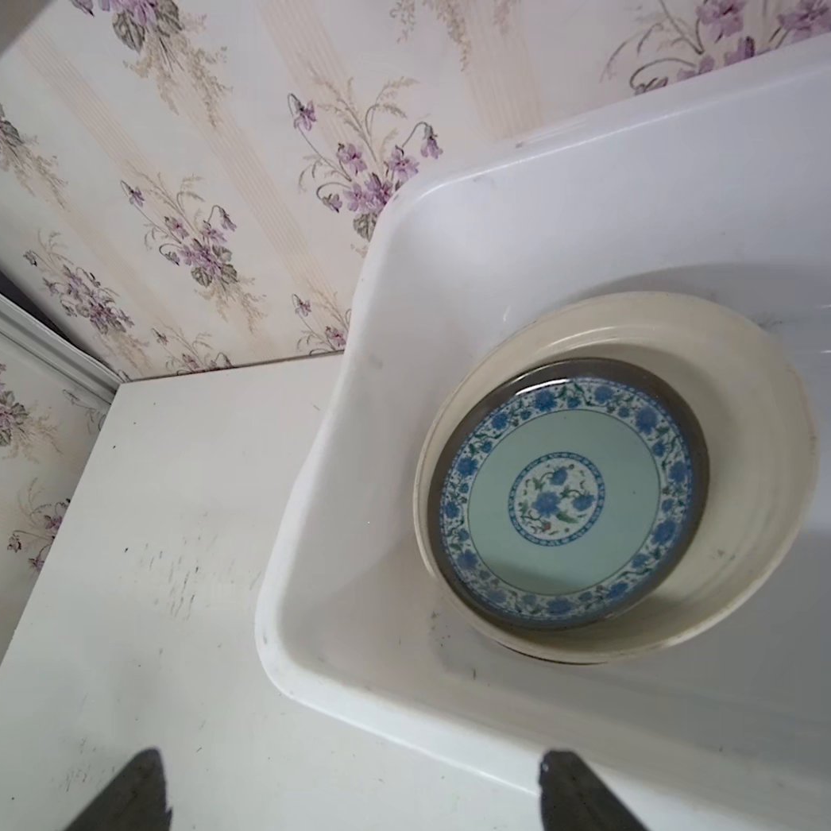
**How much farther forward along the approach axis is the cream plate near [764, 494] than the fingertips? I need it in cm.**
14.6 cm.

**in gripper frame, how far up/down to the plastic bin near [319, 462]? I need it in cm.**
Down: 4.2 cm.

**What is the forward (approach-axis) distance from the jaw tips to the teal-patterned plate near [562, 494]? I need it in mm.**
202 mm.

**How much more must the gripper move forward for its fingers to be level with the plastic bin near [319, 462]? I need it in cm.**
20.7 cm.

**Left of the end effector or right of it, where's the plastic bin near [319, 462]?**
Left.

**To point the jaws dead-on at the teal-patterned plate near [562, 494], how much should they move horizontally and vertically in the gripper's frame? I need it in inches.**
Right: 4.9 in, down: 2.3 in.

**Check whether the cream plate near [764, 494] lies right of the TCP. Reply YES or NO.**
YES.

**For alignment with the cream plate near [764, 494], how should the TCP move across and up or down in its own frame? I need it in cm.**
Right: 19.0 cm, down: 2.8 cm.

